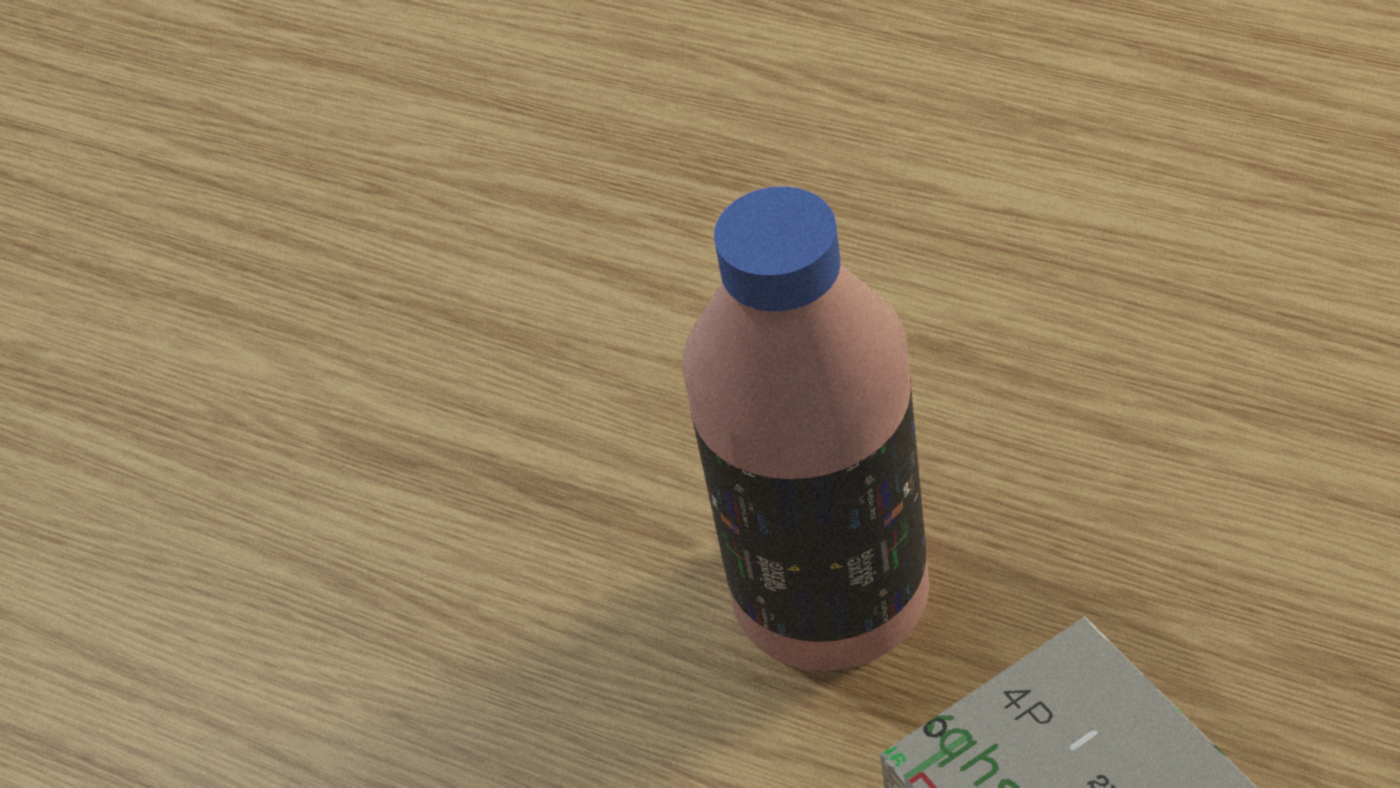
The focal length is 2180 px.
Relative to point <1112, 666>, how far back does point <934, 449> sit?
15 cm
From the camera's point of view, is the bottle near <807, 439> more than 32 cm away? (yes/no)
Yes
Calculate the distance from the bottle near <807, 439> to point <1207, 291>.
21 cm
Check: point <1207, 291> nearer than 30 cm to camera? (yes/no)
No
If I'm looking through this camera, how far away is point <872, 630>?
62 cm
So is point <362, 73> further from the camera than 70 cm, would you say? (yes/no)
Yes
